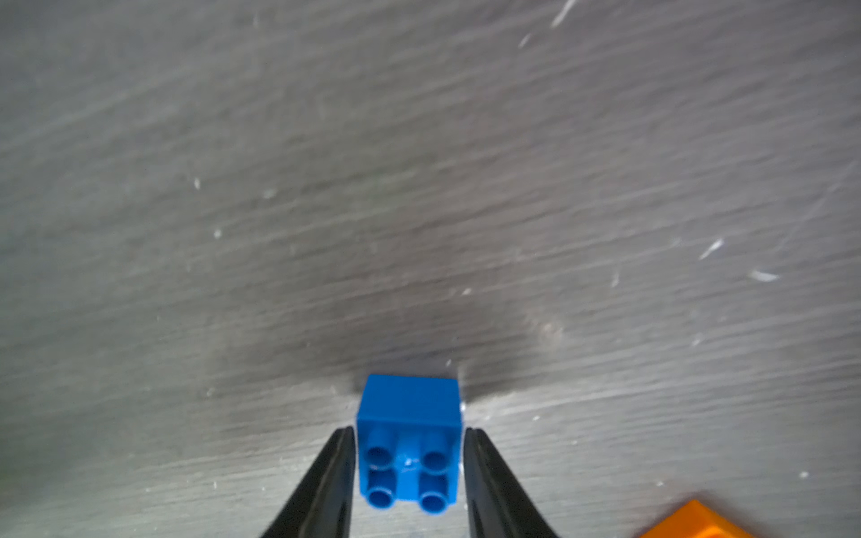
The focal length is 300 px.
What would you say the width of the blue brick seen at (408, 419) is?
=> Just about 3.0 centimeters.
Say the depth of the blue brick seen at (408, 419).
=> 8.8 centimeters, roughly.
